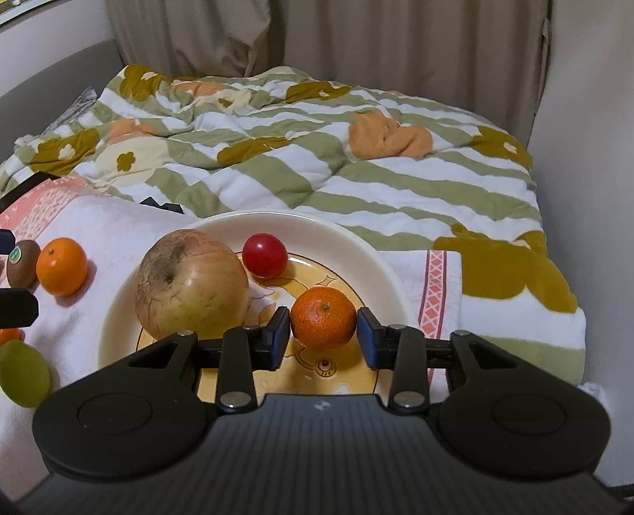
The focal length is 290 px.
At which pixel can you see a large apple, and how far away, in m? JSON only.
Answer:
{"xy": [190, 283], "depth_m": 0.140}

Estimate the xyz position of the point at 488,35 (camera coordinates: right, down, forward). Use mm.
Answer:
(654, -813, 798)

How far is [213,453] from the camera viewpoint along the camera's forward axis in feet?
0.130

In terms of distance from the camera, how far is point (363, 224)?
0.472m

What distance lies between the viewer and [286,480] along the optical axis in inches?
1.40

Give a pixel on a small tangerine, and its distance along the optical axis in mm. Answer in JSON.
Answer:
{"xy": [323, 317], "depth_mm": 130}

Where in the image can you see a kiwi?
(22, 264)

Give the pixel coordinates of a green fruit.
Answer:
[24,374]

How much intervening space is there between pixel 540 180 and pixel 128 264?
111.6 cm

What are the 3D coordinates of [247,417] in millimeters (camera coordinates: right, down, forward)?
(-15, 35, 51)

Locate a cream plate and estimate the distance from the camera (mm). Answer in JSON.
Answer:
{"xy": [357, 254], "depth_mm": 199}

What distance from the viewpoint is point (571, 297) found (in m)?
0.280

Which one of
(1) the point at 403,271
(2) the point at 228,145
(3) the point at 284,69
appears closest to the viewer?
(1) the point at 403,271

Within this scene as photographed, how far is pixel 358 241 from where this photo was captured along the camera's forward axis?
200 millimetres

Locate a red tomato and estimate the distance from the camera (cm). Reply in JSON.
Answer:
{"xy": [264, 254], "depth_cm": 20.1}

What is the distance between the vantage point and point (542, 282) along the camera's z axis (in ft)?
0.969

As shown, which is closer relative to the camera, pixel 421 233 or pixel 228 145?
pixel 421 233

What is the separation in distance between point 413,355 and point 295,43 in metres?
1.364

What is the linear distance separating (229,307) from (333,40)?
1291 millimetres

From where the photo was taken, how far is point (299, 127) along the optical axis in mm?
764

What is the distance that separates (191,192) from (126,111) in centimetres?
73.5

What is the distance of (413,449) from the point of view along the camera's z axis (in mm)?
42

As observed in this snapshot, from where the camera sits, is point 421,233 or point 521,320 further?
point 421,233
